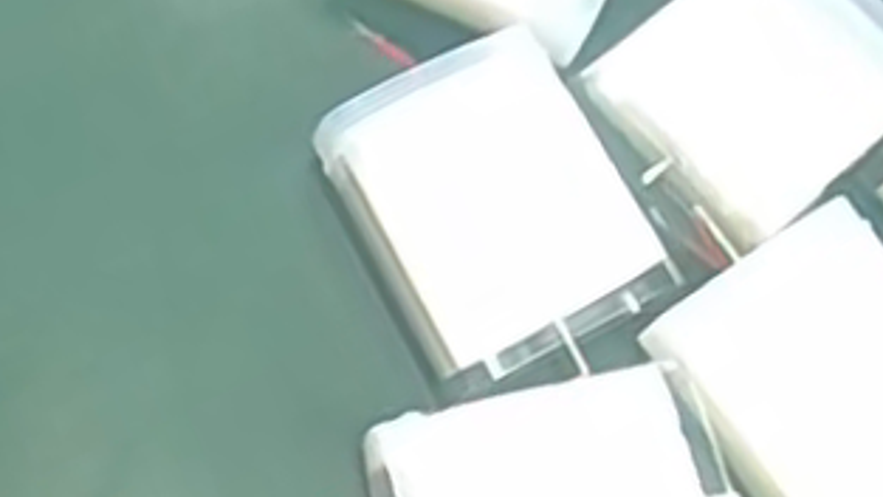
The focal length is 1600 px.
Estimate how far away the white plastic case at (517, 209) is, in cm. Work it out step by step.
Edge pixels: (413, 65), (571, 350)
Physical span ≈ 5.4 cm
Apparent span = √((571 - 413)² + (350 - 65)²) = 326 px
Distance = focal length · physical span / apparent span = 1600 · 5.4 / 326 = 26.5 cm
